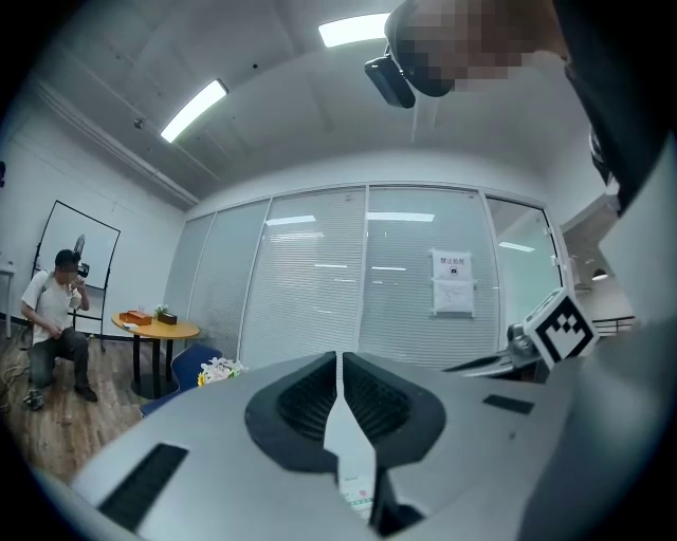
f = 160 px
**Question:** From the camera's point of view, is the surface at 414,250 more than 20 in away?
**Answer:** yes

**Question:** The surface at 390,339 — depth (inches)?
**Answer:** 43.0

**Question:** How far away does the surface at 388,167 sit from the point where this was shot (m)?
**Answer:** 1.455

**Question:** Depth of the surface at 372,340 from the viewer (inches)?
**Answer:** 44.3

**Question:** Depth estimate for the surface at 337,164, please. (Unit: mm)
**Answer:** 1643

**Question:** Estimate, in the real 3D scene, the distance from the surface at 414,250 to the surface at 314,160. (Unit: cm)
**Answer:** 164.6

